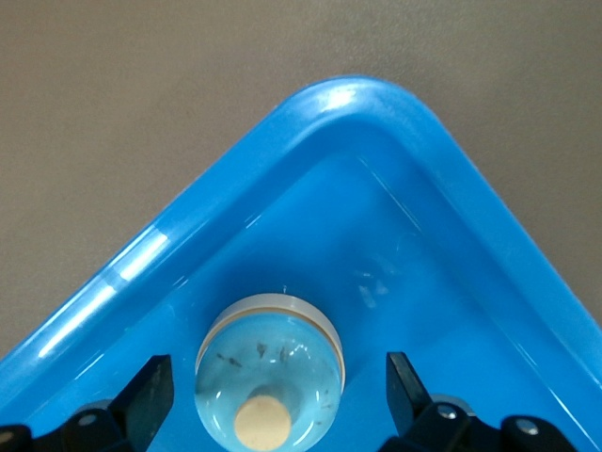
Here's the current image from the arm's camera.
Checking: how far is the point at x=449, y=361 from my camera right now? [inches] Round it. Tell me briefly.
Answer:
The point at x=449, y=361 appears at a camera distance of 6 in.
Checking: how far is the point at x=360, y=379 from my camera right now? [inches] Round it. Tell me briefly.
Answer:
The point at x=360, y=379 appears at a camera distance of 7 in.
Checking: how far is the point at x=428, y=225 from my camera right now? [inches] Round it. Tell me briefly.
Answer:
The point at x=428, y=225 appears at a camera distance of 6 in.
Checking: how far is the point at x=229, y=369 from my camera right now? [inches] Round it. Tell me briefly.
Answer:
The point at x=229, y=369 appears at a camera distance of 5 in.
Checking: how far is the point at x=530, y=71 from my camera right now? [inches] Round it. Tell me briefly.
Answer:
The point at x=530, y=71 appears at a camera distance of 6 in.
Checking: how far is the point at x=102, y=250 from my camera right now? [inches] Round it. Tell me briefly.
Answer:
The point at x=102, y=250 appears at a camera distance of 6 in.
